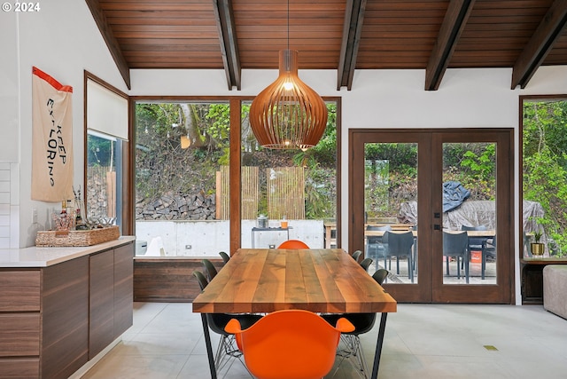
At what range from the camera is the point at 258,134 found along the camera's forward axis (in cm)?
341

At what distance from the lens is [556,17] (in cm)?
453

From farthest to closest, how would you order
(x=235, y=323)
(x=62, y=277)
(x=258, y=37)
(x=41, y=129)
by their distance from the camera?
(x=258, y=37), (x=41, y=129), (x=62, y=277), (x=235, y=323)

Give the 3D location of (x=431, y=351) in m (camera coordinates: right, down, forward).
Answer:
(1.26, 1.39, 3.77)

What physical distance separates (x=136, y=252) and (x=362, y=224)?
2.92m

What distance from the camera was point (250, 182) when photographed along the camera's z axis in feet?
18.8

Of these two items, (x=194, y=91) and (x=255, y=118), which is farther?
(x=194, y=91)

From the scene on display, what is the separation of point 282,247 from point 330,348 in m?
2.60

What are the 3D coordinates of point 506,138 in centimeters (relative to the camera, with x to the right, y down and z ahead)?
(278, -64, 551)

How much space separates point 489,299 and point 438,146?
1999mm

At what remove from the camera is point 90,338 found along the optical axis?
3.31 metres

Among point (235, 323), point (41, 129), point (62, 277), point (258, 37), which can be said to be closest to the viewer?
point (235, 323)

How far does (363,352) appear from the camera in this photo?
3.73 m

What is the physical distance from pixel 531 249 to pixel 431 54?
108 inches

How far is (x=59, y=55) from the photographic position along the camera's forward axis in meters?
3.93

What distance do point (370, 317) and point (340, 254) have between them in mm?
1164

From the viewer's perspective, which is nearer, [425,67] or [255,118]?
[255,118]

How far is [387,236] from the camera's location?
18.4 feet

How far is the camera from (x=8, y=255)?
2926 millimetres

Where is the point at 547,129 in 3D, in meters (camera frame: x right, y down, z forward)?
(3.41, -0.78, 5.70)

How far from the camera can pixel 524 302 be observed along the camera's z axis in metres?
5.45

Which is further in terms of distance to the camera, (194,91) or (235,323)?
(194,91)

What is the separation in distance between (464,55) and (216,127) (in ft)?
10.5
